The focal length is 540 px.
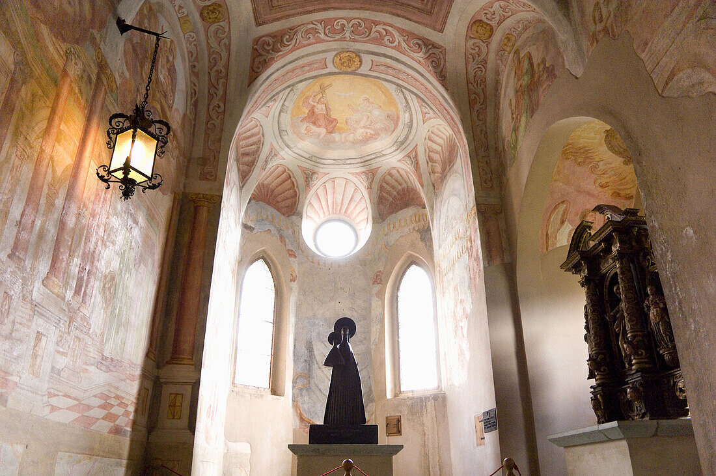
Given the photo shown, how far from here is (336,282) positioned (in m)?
13.9

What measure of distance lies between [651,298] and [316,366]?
878cm

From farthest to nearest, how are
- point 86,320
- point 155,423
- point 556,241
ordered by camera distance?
point 556,241
point 155,423
point 86,320

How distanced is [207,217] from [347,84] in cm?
513

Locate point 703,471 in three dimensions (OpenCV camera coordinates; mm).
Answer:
(2536, 1712, 3939)

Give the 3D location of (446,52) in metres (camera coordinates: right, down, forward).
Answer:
(1.65, -3.44, 9.95)

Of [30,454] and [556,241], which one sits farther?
[556,241]

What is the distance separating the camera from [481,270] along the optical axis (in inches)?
359

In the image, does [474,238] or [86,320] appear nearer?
[86,320]

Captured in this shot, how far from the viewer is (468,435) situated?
9.90 metres

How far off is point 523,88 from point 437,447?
24.0 feet

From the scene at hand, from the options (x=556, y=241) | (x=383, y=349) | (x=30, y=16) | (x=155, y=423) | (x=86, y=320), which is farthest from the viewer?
(x=383, y=349)

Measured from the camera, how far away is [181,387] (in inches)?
298

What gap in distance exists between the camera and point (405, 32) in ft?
32.8

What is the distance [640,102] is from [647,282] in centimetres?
207

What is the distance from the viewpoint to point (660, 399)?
5.32 meters

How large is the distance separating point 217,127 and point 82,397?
18.3 feet

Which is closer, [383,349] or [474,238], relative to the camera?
[474,238]

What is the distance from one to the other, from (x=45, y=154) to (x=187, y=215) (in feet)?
13.8

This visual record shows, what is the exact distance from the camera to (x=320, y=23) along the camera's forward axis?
9938 mm

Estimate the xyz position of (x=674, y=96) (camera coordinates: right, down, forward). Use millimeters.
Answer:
(2597, -1164, 4398)

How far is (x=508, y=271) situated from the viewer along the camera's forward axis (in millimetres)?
8766

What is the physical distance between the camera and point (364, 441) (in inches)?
260
